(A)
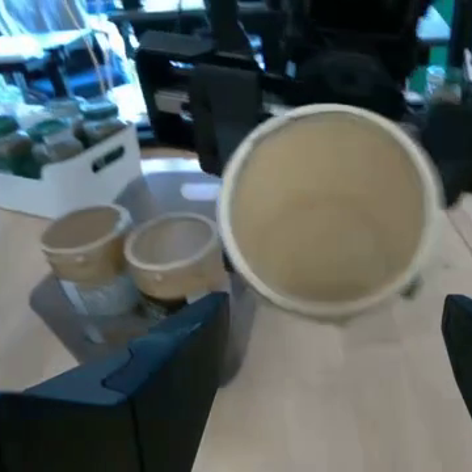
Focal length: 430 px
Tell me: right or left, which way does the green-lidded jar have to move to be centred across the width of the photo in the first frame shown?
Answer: right
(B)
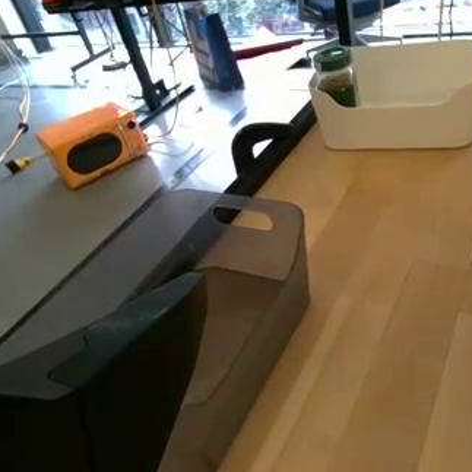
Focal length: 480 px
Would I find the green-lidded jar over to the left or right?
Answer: right
